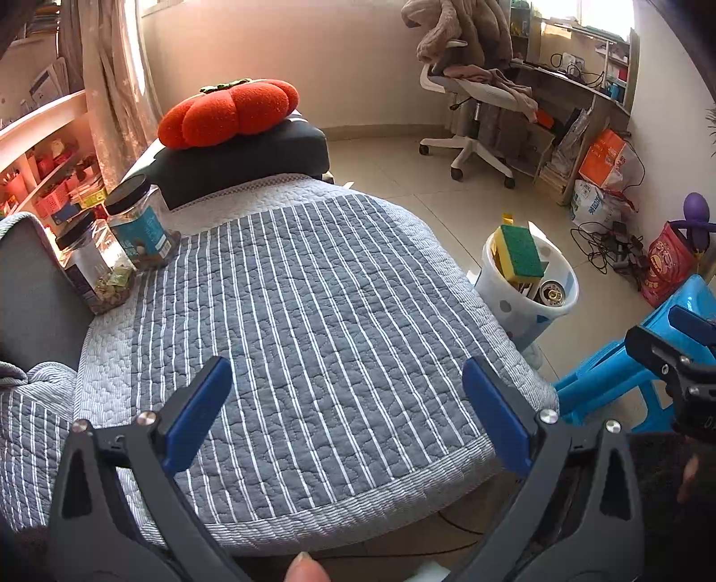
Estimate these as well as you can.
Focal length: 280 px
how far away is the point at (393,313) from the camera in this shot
367 mm
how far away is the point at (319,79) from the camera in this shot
1289 mm
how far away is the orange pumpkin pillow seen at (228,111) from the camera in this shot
451 mm
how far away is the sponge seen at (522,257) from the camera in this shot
332 mm
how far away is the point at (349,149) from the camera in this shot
1438 mm
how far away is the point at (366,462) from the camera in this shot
235 mm
